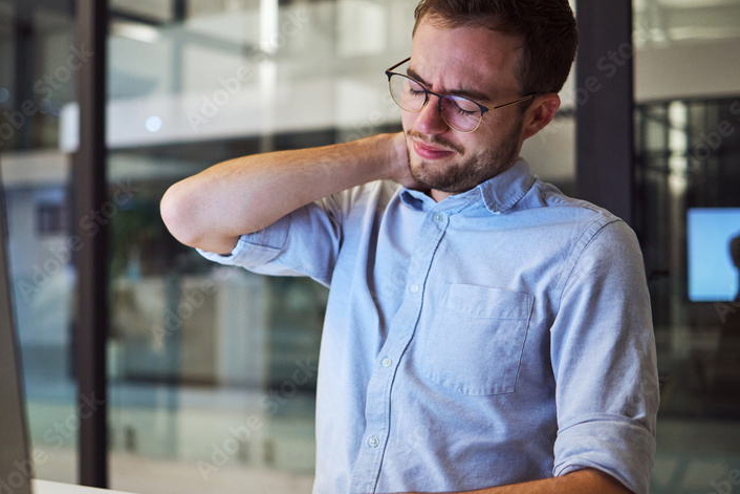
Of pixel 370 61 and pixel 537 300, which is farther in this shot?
pixel 370 61

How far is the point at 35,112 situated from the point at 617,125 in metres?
2.16

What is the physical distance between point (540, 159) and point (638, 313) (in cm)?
92

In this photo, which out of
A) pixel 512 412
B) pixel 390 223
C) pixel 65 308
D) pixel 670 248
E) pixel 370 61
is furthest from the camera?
pixel 65 308

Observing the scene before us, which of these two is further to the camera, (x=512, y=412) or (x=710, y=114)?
(x=710, y=114)

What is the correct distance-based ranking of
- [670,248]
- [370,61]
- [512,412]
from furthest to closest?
[370,61] → [670,248] → [512,412]

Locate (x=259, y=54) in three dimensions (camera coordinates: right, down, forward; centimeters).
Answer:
(-36, -63, 278)

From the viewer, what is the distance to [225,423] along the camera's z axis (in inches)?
112

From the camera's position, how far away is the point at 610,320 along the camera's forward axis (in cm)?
125

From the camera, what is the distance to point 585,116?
202 cm

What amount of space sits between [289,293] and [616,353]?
1.65 meters

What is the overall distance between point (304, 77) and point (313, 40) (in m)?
0.12

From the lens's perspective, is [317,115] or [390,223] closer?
[390,223]

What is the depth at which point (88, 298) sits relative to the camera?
2706 millimetres

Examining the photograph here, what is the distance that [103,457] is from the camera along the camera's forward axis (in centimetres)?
270

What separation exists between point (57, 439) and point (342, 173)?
2.11 m

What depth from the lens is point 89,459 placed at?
8.81 feet

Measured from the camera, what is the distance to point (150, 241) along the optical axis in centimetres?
286

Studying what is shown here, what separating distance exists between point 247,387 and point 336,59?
1.11 metres

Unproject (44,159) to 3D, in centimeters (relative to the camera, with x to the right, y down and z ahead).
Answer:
(-122, -33, 313)

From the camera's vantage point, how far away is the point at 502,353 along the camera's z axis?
1.33 metres

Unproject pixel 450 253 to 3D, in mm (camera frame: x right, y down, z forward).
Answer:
(134, 11, 1452)

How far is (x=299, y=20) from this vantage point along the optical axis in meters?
2.73
